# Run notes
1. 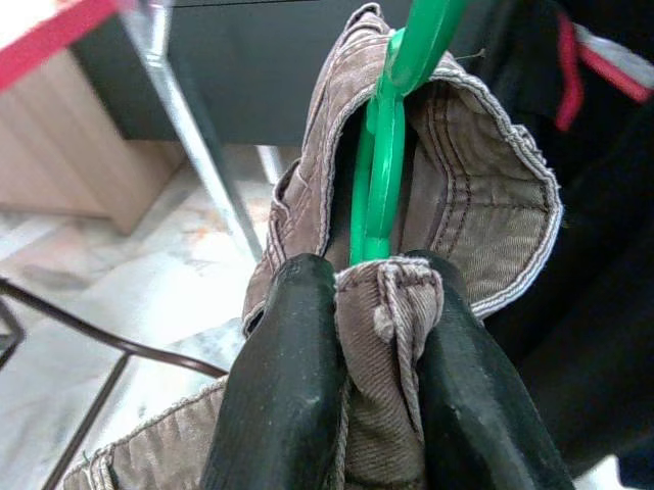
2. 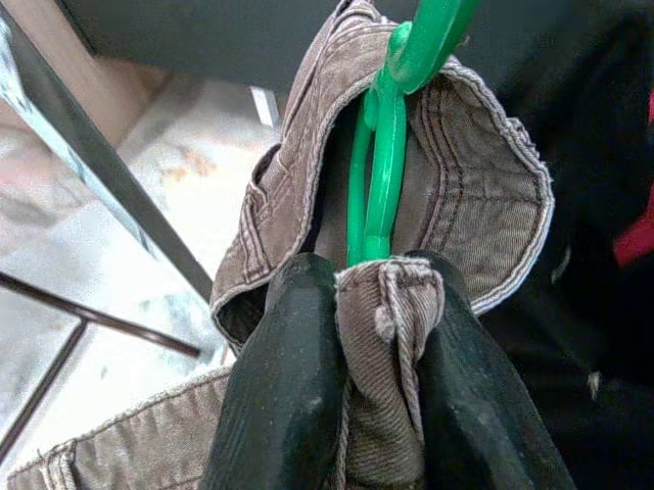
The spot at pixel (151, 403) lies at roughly 4 in from the camera.
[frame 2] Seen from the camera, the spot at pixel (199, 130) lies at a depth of 40 in.
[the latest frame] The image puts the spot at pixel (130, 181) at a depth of 10 in.
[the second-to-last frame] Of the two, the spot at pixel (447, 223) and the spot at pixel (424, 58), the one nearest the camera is the spot at pixel (424, 58).
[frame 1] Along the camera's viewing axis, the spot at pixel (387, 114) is 3 in out.
